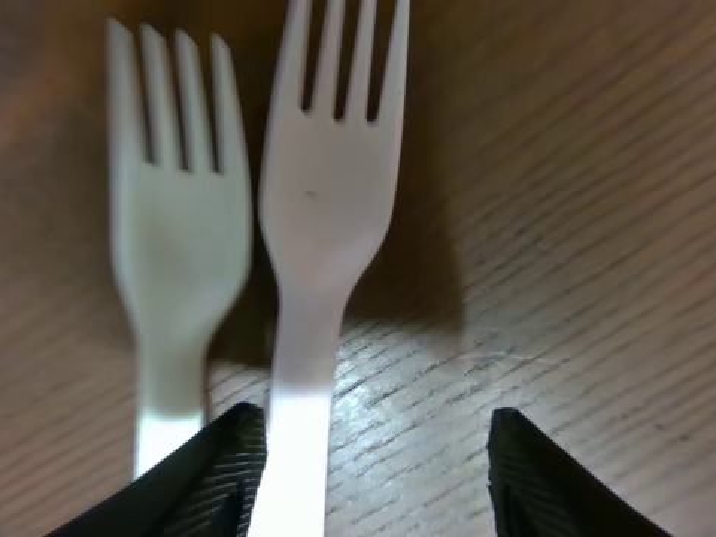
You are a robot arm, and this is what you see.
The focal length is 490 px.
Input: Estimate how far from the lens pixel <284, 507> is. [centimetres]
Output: Around 12.0 centimetres.
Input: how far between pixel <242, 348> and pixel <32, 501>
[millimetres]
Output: Around 67 millimetres.
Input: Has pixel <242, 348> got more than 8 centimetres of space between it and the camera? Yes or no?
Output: Yes.
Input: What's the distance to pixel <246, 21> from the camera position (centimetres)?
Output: Around 9.0 centimetres.
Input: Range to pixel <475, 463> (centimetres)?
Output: Around 11.9 centimetres.
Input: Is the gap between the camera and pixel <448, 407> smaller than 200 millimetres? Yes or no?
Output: Yes.
